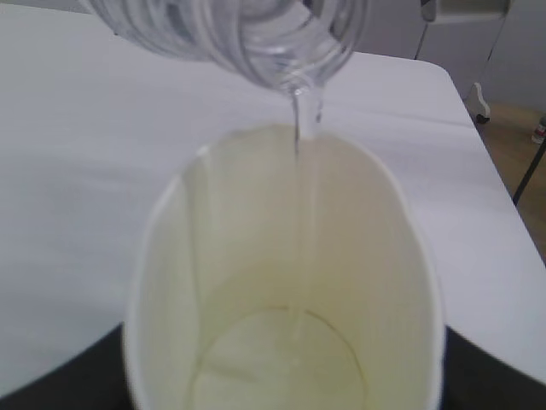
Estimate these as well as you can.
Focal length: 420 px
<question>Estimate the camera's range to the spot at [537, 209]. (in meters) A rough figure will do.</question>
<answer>1.45 meters</answer>
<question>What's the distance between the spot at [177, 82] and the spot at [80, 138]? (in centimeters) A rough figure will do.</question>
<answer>12 centimeters</answer>
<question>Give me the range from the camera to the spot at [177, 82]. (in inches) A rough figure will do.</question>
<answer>16 inches</answer>
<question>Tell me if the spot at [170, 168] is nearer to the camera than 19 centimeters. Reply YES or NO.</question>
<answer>NO</answer>
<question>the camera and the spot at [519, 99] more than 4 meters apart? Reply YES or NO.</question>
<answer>NO</answer>
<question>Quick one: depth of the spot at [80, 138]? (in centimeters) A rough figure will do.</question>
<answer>32 centimeters</answer>
